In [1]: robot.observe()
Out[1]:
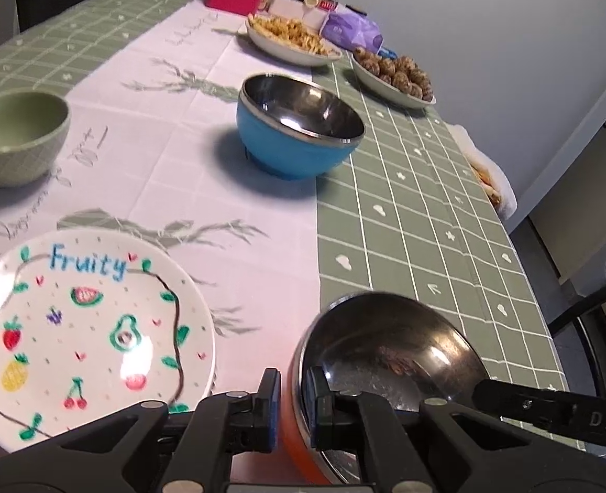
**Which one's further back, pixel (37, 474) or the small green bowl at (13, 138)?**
The small green bowl at (13, 138).

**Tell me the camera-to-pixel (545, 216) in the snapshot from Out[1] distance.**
255.8 centimetres.

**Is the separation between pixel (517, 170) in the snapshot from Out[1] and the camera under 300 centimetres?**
Yep.

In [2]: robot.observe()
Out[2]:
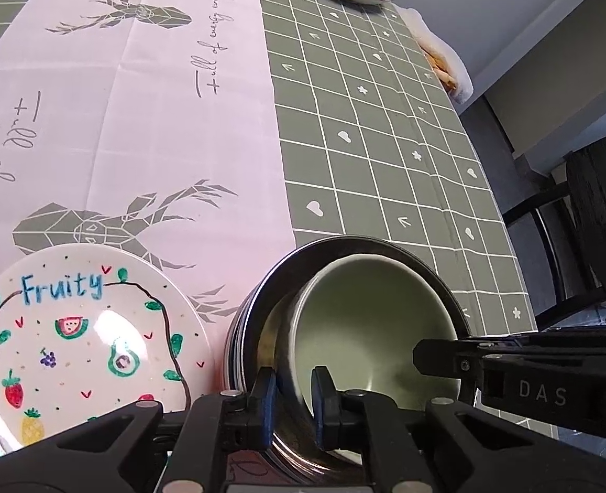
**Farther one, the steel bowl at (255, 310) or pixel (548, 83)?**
Pixel (548, 83).

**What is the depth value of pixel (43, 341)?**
17.5 centimetres.

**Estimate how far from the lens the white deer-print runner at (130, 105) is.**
29.8 centimetres.

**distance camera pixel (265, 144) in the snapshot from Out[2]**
34.2 centimetres.

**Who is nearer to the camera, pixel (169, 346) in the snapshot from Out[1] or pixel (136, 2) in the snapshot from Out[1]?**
Pixel (169, 346) in the snapshot from Out[1].

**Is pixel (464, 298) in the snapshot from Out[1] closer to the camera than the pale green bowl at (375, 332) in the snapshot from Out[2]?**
Nope.

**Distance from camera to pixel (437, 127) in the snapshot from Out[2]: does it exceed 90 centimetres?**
Nope.

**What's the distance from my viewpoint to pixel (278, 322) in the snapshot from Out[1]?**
27.0 centimetres.

